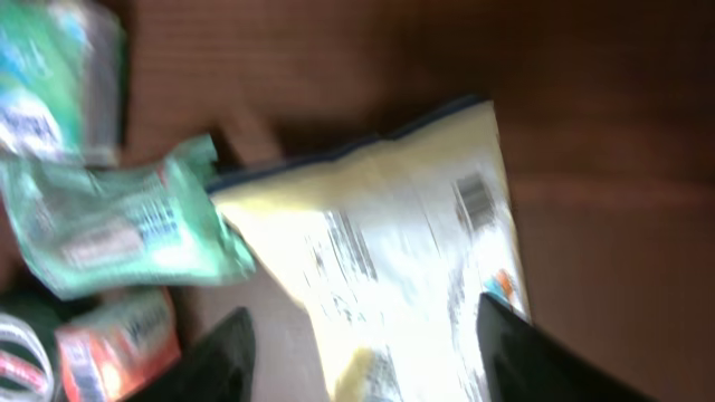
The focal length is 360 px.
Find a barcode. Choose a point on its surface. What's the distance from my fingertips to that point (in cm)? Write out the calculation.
Where the fingertips would meet: pixel (353, 332), depth ≈ 9.5 cm
Barcode: pixel (473, 189), depth ≈ 15.3 cm
Ahead = object depth - fingertip depth = 15.3 - 9.5 = 5.8 cm
Right of the fingertips ≈ 5.1 cm
Down from the fingertips ≈ -3.9 cm
Straight-line distance = sqrt(ahead^2 + right^2 + down^2) = sqrt(5.8^2 + 5.1^2 + (-3.9)^2) = 8.7 cm
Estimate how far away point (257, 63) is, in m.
0.189
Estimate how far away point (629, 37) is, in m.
0.173
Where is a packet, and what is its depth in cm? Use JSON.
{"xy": [117, 344], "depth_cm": 16.1}
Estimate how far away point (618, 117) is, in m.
0.178
